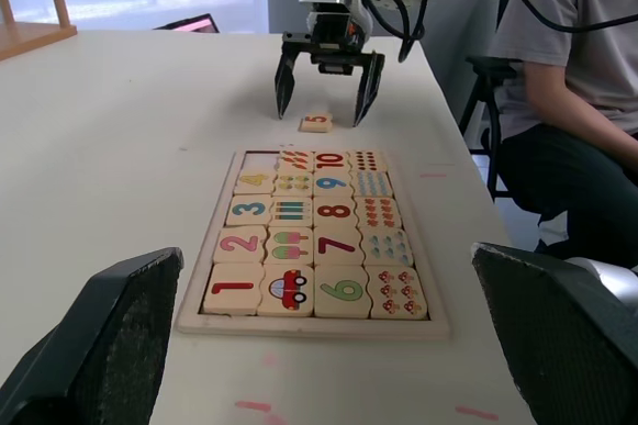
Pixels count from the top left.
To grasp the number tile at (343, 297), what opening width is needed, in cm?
2.6 cm
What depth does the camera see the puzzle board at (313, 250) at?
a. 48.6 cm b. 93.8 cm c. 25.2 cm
c.
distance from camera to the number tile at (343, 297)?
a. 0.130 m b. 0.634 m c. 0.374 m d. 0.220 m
d.
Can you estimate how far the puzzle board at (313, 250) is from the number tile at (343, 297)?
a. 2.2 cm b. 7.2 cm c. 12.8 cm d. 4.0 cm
d.
